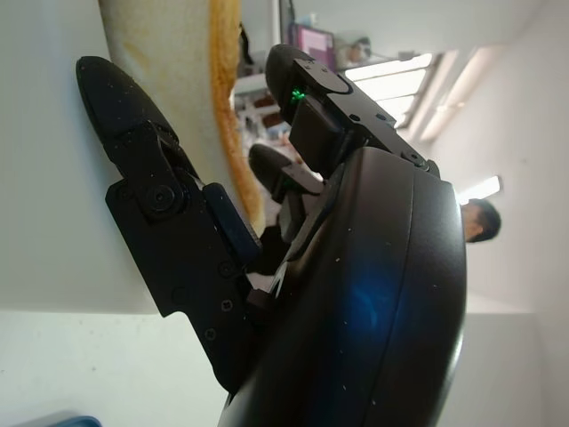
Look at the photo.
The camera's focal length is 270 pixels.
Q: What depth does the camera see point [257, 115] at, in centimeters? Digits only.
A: 279.8
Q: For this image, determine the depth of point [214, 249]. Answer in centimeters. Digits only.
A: 7.1
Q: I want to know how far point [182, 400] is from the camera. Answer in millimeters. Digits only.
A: 372
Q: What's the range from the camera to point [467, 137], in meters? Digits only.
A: 3.447
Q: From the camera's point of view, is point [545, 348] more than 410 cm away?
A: no
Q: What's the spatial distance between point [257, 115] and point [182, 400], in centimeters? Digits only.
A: 272.8
